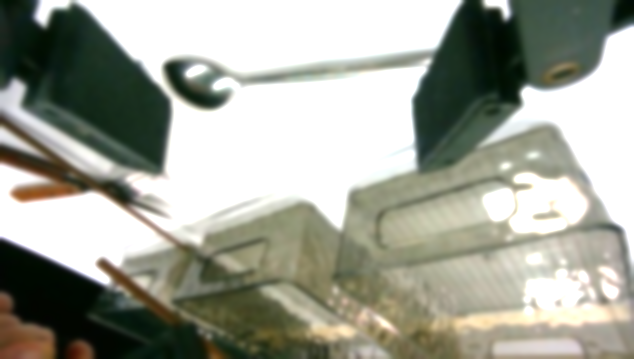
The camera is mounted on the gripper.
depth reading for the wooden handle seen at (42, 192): 12.9 inches
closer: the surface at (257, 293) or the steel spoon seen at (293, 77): The steel spoon seen at (293, 77)
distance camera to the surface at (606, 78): 6.6 inches
